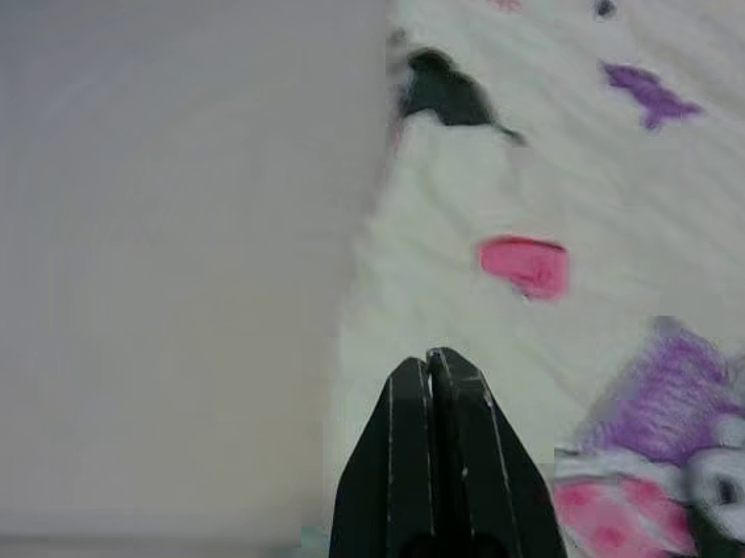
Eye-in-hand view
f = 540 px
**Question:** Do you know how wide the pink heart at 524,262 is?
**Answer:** approximately 2.7 inches

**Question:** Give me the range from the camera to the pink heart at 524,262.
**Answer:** approximately 15.6 inches

